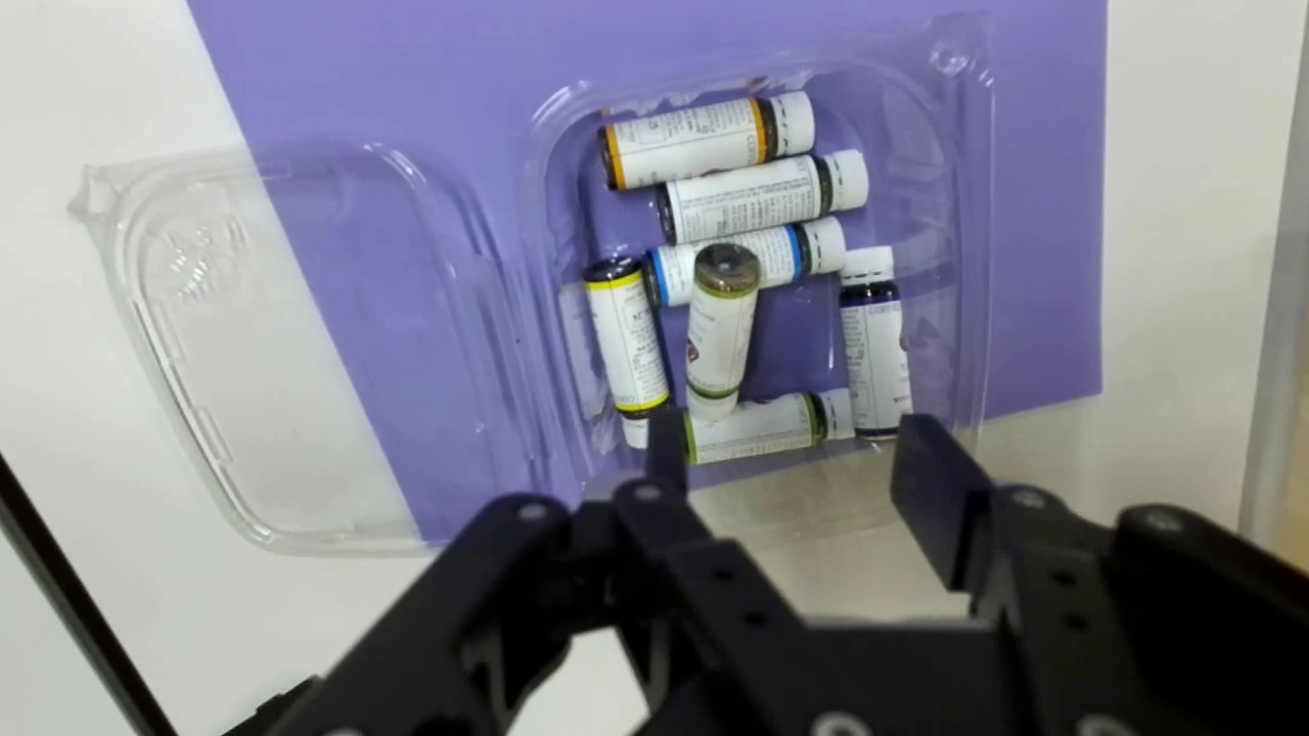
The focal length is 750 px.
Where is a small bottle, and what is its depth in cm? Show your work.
Pixel: (692, 141)
Edges: (601, 160), (813, 118)
Size in the image = √((813 − 601)² + (160 − 118)²) = 216 px
Physical size ≈ 7.9 cm
Distance from the camera = focal length × physical size ÷ size in the image = 750 × 7.9 ÷ 216 = 27.4 cm
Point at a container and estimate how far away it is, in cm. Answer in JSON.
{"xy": [365, 335], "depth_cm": 31.3}
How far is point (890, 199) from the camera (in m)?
0.310
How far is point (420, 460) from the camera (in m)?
0.338
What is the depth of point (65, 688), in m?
0.371
